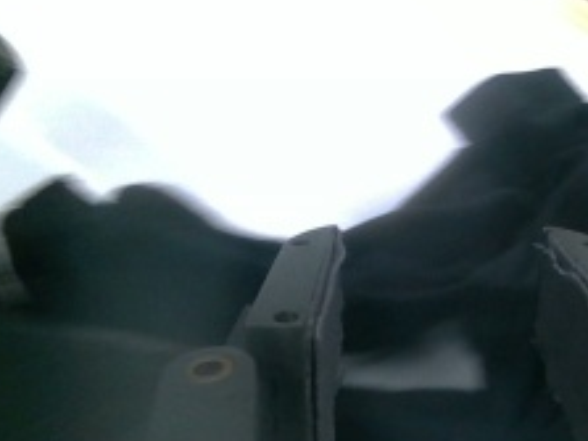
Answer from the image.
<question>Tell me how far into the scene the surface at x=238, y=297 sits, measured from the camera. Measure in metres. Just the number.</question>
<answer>0.165</answer>
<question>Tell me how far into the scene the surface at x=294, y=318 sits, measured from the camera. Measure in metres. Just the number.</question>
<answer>0.075</answer>
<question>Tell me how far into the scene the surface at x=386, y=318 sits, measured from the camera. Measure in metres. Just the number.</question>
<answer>0.161</answer>
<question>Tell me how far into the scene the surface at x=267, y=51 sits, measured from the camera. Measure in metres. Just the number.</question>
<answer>0.287</answer>
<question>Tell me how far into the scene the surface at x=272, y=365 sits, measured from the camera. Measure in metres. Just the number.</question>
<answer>0.072</answer>
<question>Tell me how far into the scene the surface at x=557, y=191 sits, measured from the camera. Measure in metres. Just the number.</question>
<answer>0.178</answer>
